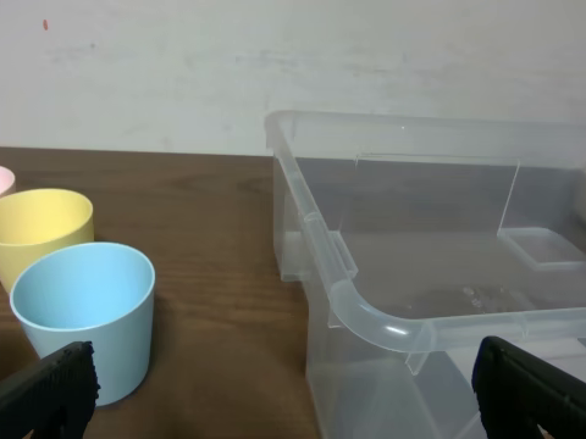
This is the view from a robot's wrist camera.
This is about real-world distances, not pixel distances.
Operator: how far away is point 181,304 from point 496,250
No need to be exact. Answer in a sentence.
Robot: The Euclidean distance from point 496,250 to point 181,304 measures 14 inches.
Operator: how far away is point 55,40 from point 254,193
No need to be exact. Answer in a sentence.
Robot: The Euclidean distance from point 254,193 to point 55,40 measures 13 inches.
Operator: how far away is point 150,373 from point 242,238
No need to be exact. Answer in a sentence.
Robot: The Euclidean distance from point 242,238 to point 150,373 measures 7 inches.
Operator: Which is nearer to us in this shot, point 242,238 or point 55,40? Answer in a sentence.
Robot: Checking point 242,238 against point 55,40, the one with less depth is point 242,238.
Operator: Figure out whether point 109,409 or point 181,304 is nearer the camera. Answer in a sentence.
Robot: Of the two, point 181,304 and point 109,409, the one nearest the camera is point 109,409.
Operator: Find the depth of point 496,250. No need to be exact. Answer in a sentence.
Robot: Measured from the camera, point 496,250 is 18 inches away.
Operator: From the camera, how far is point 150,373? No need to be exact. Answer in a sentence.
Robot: The z-distance from the camera to point 150,373 is 11 inches.
